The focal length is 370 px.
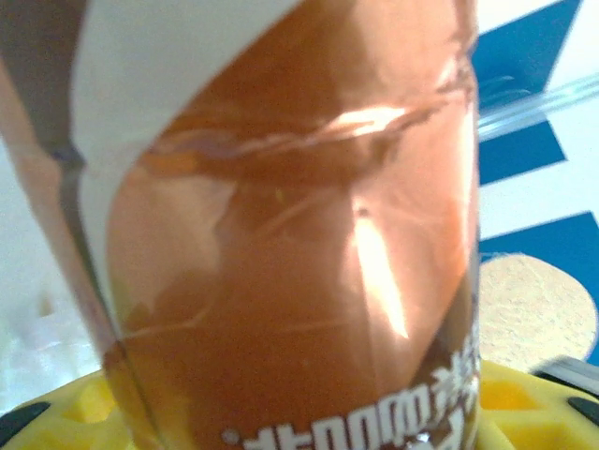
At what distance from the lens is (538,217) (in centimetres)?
72.4

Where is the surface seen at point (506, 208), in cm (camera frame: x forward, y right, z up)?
(74.7, 42.3, 3.2)

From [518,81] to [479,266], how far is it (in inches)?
14.41

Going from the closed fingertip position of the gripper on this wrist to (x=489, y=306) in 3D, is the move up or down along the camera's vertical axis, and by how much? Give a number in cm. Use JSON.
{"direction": "down", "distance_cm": 12.6}

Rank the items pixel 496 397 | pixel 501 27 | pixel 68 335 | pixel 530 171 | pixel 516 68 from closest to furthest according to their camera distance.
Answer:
pixel 496 397, pixel 68 335, pixel 501 27, pixel 516 68, pixel 530 171

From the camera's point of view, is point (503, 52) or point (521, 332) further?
point (521, 332)

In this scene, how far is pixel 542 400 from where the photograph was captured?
6.2cm

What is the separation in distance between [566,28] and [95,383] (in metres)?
0.806

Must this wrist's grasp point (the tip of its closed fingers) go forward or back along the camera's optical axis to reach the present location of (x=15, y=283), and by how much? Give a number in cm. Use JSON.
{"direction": "forward", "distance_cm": 7.3}

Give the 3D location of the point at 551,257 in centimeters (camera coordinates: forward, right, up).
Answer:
(70.2, 48.5, -6.3)

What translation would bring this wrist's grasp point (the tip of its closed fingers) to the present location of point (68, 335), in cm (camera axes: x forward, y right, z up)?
(6.5, -10.2, -1.3)

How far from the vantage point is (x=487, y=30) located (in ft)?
1.917

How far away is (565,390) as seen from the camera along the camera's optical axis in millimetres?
66

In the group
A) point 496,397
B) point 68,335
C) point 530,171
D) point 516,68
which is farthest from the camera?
point 530,171

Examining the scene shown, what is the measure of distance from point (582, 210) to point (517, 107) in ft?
0.784

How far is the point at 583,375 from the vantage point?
15.2 cm

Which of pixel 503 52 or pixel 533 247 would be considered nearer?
pixel 503 52

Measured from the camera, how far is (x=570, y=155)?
28.51 inches

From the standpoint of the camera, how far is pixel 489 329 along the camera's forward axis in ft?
2.339

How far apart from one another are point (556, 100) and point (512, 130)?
0.092 m

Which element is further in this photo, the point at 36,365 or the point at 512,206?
the point at 512,206

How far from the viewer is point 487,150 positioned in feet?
2.561

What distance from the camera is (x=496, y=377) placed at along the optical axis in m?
0.070

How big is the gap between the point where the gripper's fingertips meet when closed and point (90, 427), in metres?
0.050

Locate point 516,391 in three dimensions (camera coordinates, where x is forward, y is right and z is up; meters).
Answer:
(0.067, 0.040, -0.031)

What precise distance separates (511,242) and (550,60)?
0.342 metres

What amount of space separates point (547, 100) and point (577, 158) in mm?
131
